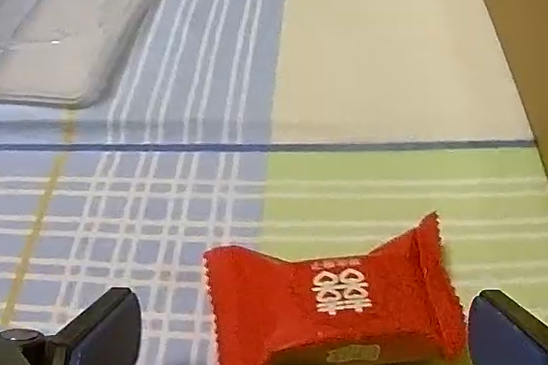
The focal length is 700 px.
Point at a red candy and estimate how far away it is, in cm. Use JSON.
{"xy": [380, 308], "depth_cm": 17.4}
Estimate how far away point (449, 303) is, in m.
0.179
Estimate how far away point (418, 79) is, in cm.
26.7
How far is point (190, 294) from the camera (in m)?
0.201
